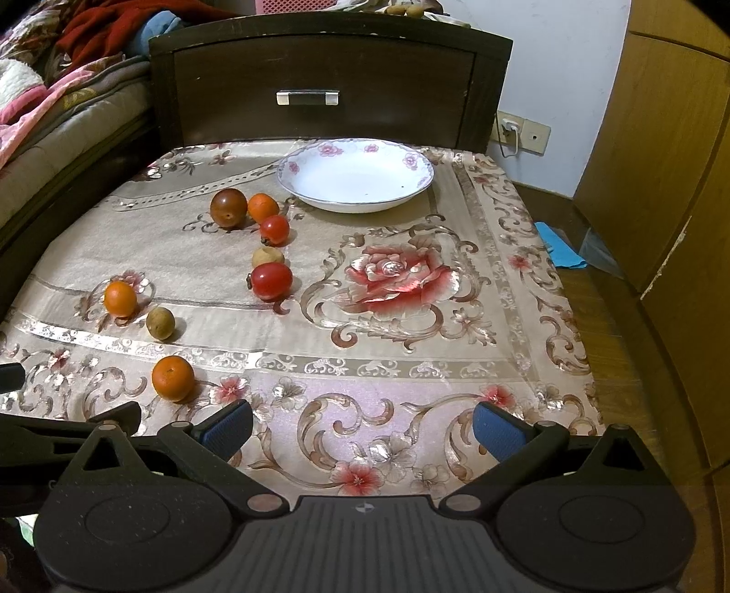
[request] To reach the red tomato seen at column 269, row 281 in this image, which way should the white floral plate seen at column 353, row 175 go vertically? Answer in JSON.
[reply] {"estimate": "down"}
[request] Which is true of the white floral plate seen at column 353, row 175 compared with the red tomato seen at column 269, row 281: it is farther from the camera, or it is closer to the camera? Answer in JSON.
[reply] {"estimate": "farther"}
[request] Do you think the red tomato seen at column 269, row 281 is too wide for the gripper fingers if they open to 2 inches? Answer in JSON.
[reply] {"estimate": false}
